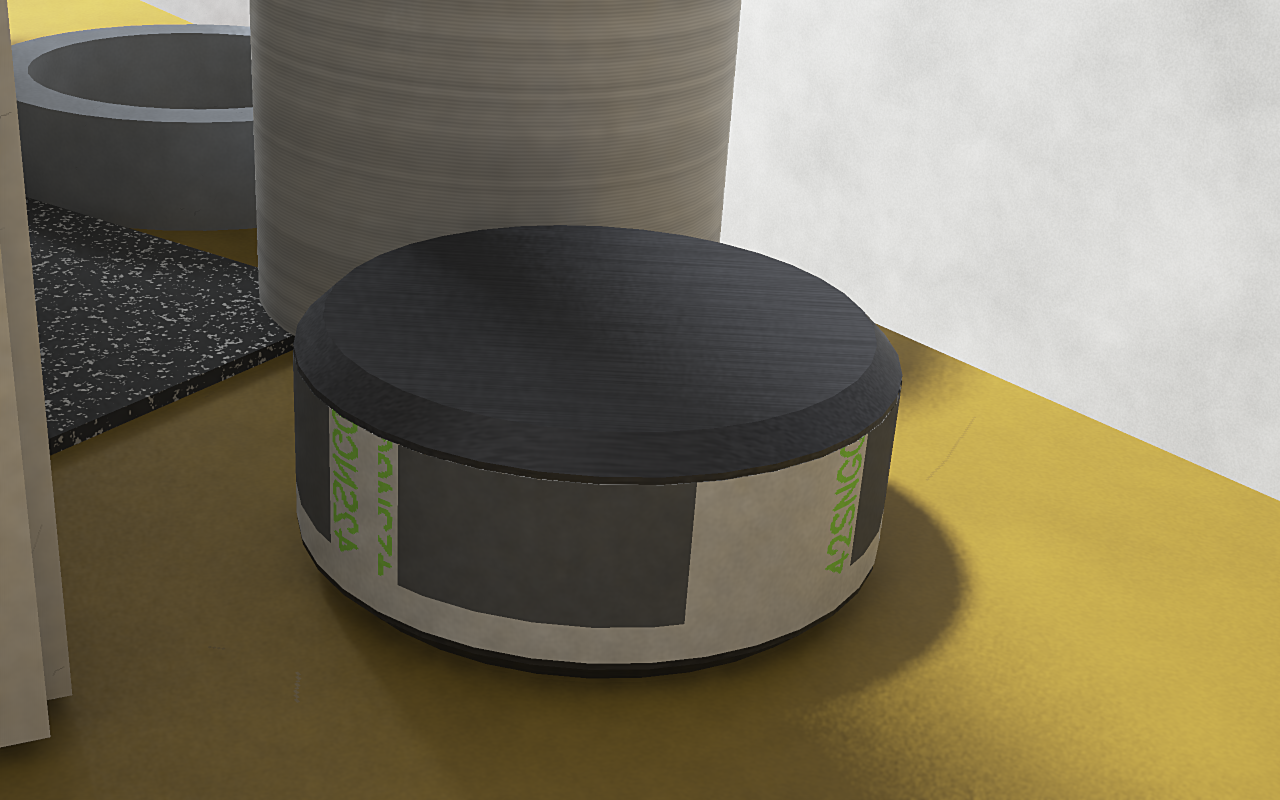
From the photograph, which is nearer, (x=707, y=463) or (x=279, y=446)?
(x=707, y=463)

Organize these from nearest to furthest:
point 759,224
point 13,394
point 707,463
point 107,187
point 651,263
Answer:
point 13,394 → point 707,463 → point 651,263 → point 107,187 → point 759,224

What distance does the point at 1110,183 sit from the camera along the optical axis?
2.012ft

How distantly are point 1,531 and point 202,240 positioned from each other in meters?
0.183

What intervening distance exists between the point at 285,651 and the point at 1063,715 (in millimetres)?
100

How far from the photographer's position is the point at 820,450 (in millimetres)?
202

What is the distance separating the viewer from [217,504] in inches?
9.58

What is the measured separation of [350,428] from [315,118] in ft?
0.294

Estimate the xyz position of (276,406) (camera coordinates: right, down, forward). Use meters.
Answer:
(-0.061, 0.001, 0.276)

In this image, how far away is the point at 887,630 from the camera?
22.3 cm

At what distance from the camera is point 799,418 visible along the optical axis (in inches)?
7.97

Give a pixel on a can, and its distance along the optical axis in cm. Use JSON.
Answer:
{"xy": [592, 447], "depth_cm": 19.3}

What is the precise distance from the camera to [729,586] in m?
0.202

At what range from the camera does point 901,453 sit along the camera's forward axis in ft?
0.902

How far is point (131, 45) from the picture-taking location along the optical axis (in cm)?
41.3

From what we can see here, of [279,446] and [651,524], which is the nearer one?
[651,524]

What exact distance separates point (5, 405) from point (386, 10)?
11.5 centimetres

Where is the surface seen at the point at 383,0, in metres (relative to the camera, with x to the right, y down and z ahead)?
(-0.041, -0.064, 0.260)
